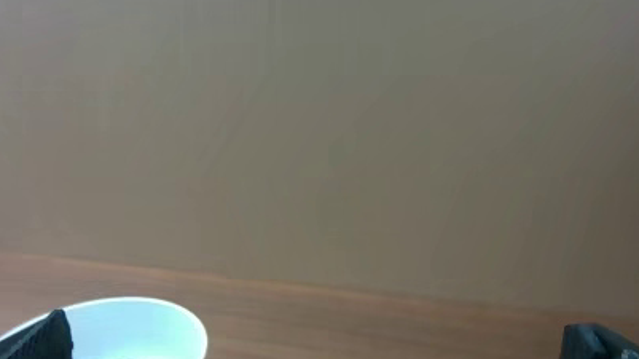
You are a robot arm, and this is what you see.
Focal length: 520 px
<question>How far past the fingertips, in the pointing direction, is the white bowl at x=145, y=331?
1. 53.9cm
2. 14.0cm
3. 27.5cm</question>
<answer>3</answer>
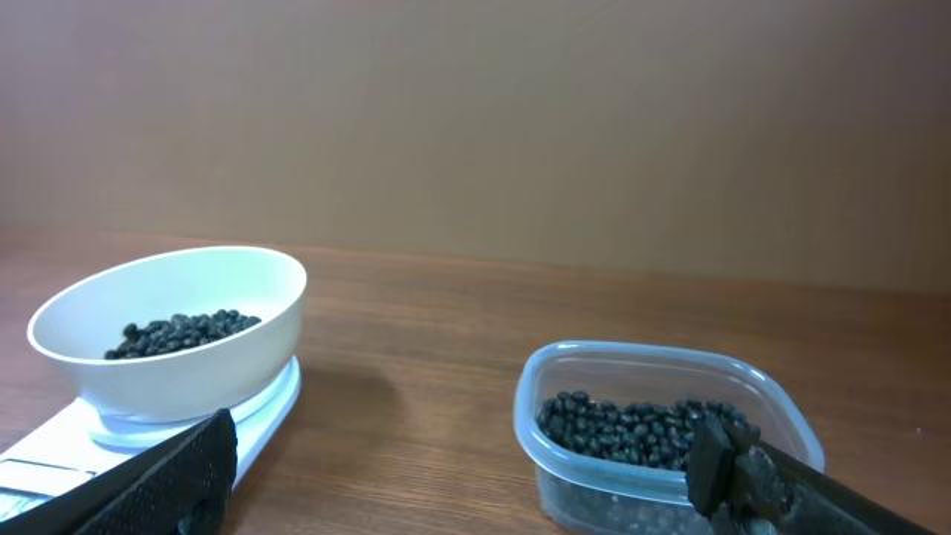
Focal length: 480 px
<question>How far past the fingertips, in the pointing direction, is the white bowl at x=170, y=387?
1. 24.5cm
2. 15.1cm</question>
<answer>2</answer>
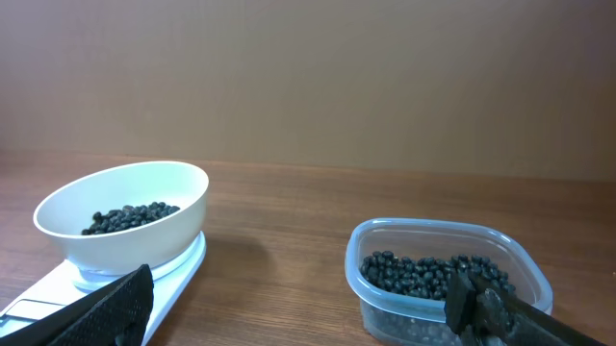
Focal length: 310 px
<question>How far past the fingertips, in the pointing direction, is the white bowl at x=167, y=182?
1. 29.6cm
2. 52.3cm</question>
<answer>1</answer>
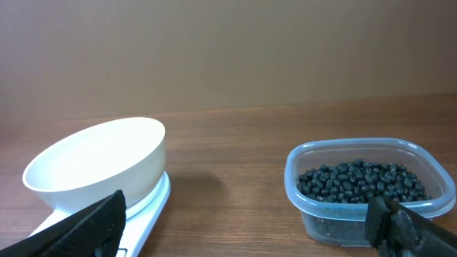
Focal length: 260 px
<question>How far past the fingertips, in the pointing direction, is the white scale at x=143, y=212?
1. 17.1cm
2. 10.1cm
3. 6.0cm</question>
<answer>1</answer>
